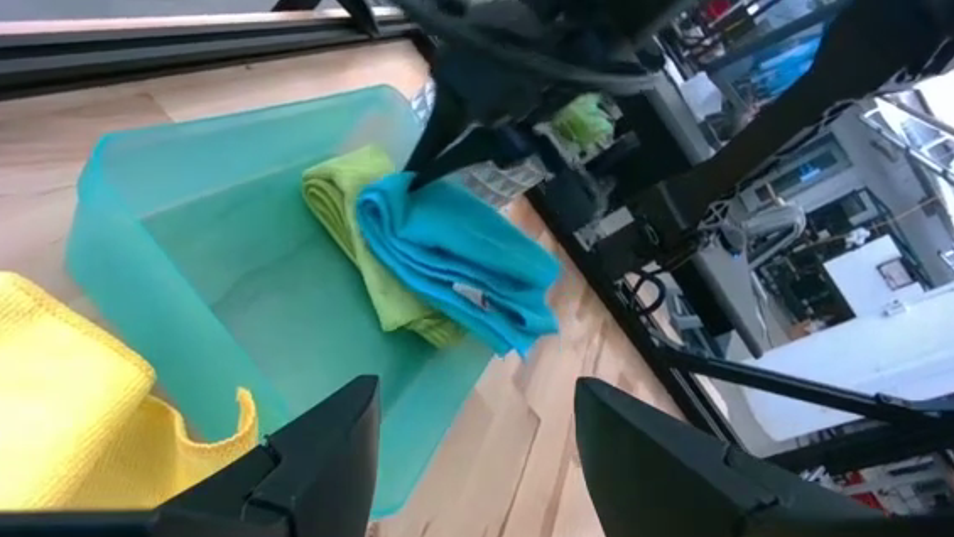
| fingertip approach offset of the cloth @ 27,424 (centimeters) | 5.5 |
| Vertical TCP aim correction toward the cloth @ 27,424 (wrist cam) | down |
| the cloth @ 27,424 offset from gripper (L/R) (centimeters) | left: 14.1 |
| the teal-blue microfiber towel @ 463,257 separation from fingertips (centimeters) | 24.7 |
